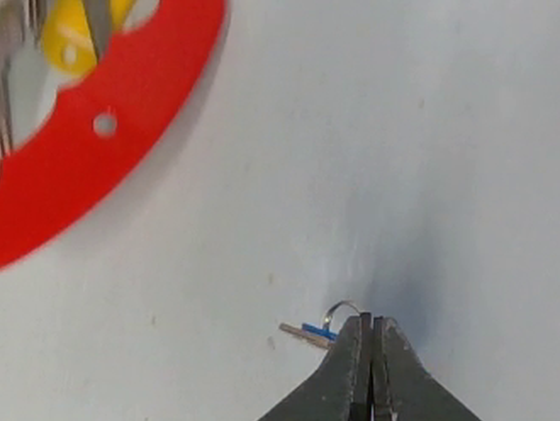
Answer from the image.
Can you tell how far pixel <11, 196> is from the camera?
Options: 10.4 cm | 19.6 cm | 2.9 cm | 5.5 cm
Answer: 19.6 cm
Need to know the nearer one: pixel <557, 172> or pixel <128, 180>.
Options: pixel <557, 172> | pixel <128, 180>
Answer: pixel <557, 172>
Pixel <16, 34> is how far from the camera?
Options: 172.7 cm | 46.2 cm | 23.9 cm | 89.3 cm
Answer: 23.9 cm
